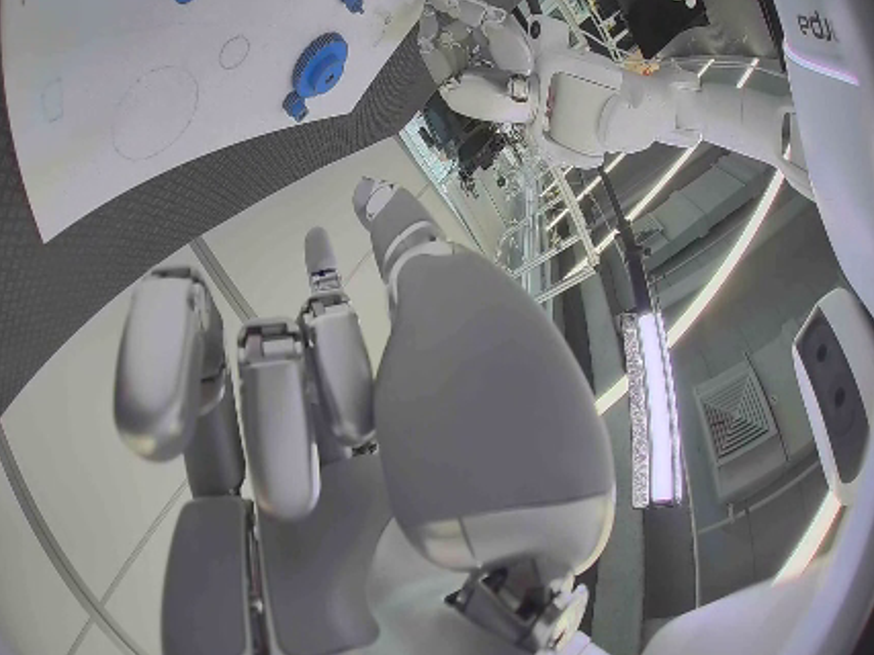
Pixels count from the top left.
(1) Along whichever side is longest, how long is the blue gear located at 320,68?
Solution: 2.3 inches.
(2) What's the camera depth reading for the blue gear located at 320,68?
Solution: 8.7 inches.
